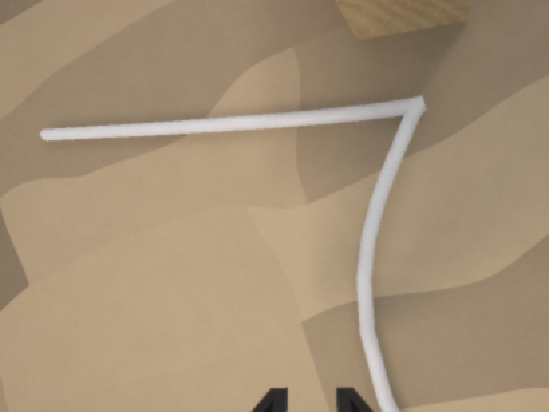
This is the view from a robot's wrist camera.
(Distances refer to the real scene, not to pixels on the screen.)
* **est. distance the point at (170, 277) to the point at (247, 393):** 0.05 meters
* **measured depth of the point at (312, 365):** 0.14 meters
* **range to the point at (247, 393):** 0.15 meters
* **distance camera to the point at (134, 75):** 0.18 meters
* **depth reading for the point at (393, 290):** 0.13 meters
